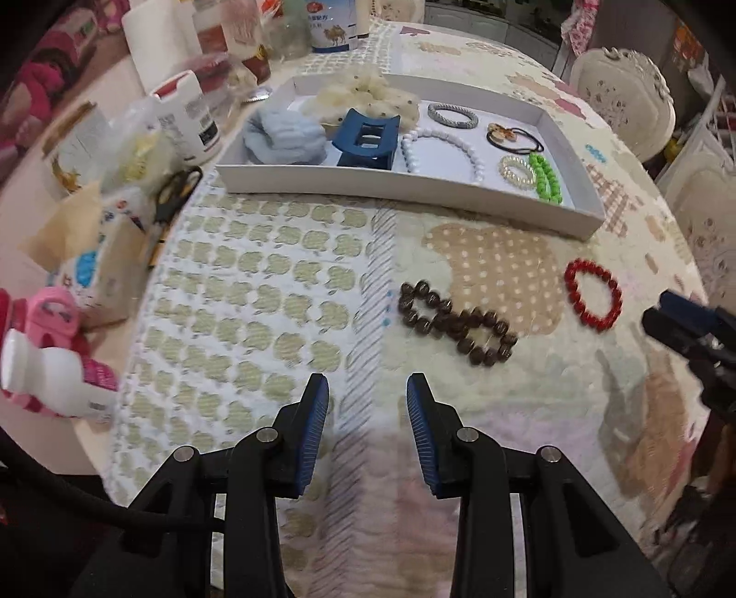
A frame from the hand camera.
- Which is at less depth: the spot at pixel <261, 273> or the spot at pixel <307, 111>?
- the spot at pixel <261, 273>
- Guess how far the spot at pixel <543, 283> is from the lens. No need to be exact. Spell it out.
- seven inches
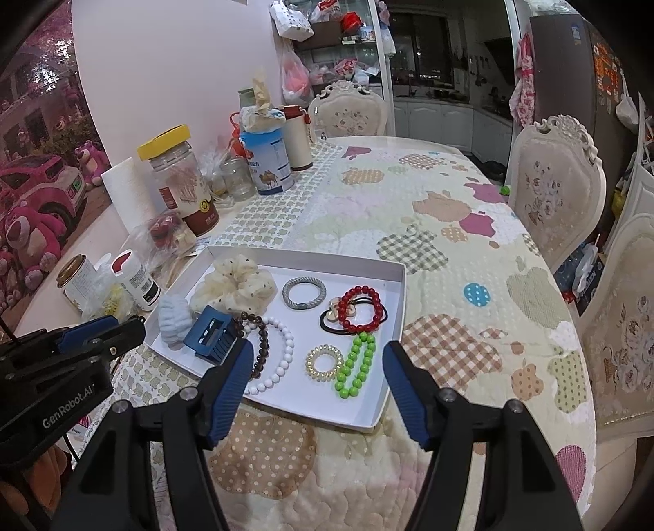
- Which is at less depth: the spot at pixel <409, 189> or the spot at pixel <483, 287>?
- the spot at pixel <483, 287>
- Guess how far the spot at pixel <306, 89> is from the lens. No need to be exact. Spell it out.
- forty-six inches
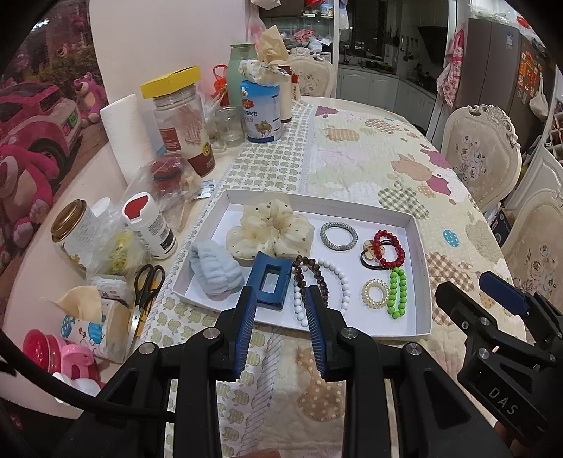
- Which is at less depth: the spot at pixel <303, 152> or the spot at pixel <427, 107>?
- the spot at pixel <303, 152>
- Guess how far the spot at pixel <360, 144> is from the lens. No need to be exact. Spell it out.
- twenty-one inches
